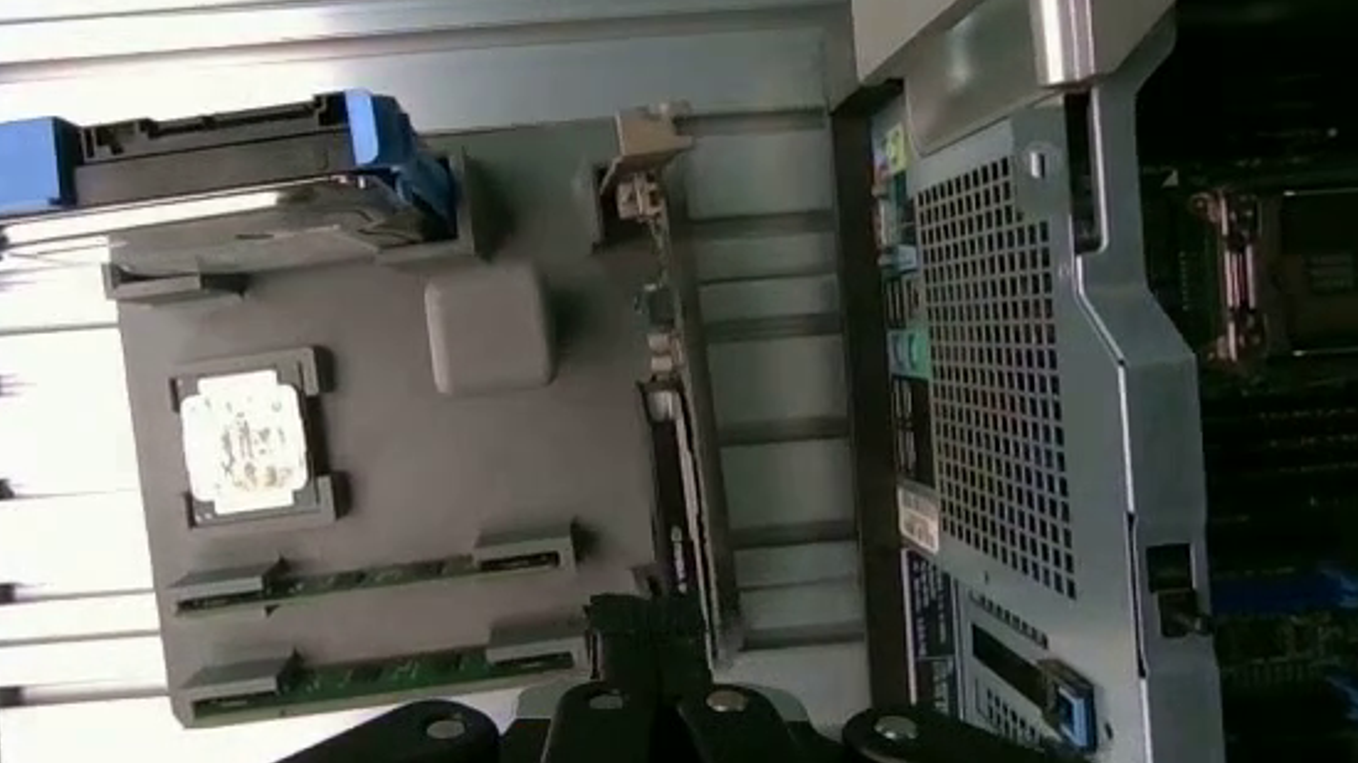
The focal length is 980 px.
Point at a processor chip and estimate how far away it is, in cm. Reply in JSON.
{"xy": [248, 455], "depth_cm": 34.8}
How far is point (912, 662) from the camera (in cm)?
35.4
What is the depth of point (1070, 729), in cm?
23.1
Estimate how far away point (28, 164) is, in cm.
21.1
